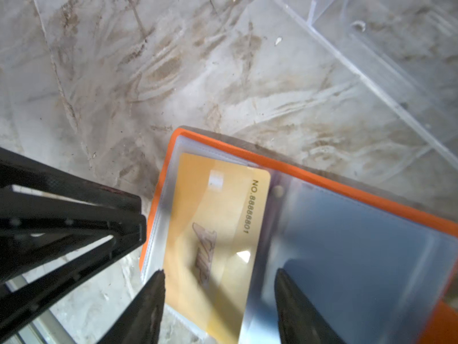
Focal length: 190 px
Question: To get the tool pointing straight at the gold card at column 221, row 191, which way do I go and by how much? Roughly is fine.
Answer: right by 0 centimetres and up by 3 centimetres

Question: How far ahead along the tool axis is the gold card at column 221, row 191 from the TCP? Roughly is fine.
Answer: 2 centimetres

